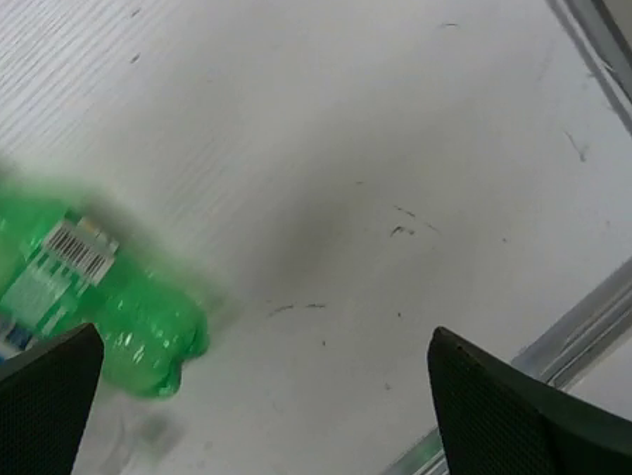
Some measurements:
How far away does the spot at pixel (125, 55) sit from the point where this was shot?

about 11.2 in

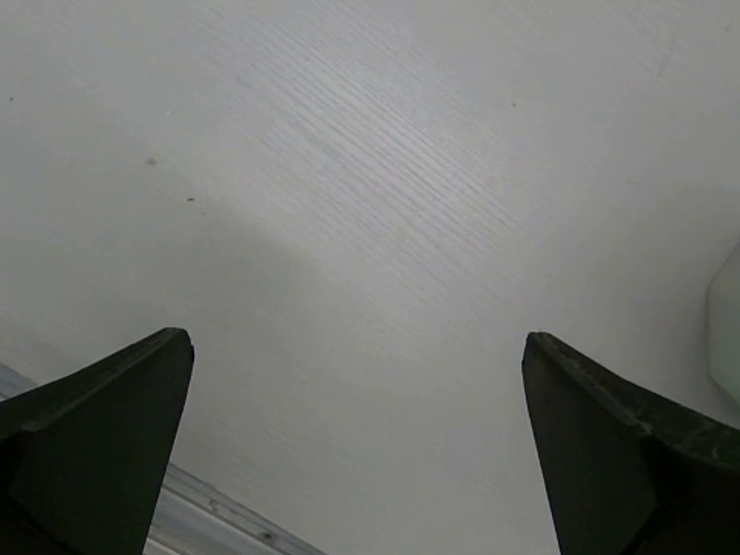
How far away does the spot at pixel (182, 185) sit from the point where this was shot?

about 13.0 in

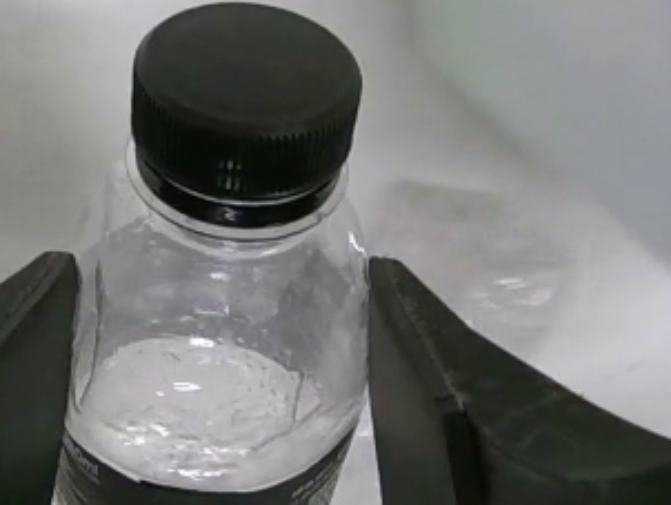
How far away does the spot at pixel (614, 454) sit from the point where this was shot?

about 2.8 in

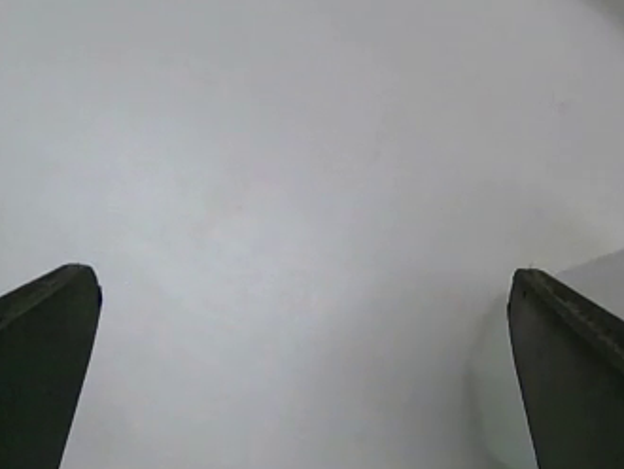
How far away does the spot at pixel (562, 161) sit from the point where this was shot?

about 23.7 in

